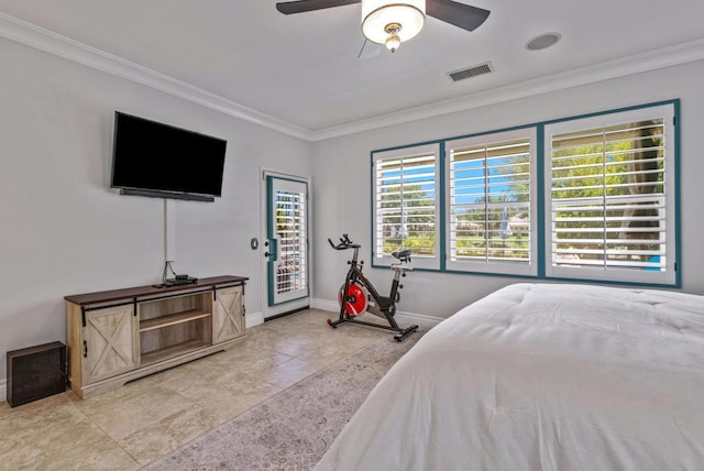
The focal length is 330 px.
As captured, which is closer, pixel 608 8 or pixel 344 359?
pixel 608 8

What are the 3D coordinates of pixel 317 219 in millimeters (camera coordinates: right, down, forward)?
(-571, -263, 5504)

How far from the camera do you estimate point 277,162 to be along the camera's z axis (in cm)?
493

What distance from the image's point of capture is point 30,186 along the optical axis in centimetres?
270

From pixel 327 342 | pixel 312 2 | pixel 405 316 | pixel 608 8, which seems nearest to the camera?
pixel 312 2

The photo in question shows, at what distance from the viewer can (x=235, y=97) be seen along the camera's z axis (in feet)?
13.2

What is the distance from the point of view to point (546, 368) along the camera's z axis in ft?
3.46

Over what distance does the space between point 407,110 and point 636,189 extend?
2.66 meters

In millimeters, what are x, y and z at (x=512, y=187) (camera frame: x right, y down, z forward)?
(1822, -545, 3801)

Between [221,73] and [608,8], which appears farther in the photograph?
[221,73]

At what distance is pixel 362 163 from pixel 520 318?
378cm

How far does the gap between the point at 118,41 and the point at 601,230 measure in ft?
15.6

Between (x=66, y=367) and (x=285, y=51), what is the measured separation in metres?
3.26

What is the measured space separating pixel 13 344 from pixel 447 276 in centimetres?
421

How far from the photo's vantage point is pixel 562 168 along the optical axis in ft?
11.5

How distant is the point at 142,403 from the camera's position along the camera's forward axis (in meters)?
2.54

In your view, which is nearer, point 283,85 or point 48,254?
point 48,254

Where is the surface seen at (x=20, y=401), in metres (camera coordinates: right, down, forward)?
(-2.49, 1.24, 2.50)

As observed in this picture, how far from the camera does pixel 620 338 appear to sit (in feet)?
4.09

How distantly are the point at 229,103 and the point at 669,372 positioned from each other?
449cm

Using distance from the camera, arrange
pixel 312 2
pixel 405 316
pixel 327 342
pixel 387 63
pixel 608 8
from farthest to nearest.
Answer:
pixel 405 316 > pixel 327 342 > pixel 387 63 > pixel 608 8 > pixel 312 2

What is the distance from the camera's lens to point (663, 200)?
3070 millimetres

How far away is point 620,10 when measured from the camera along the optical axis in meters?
2.47
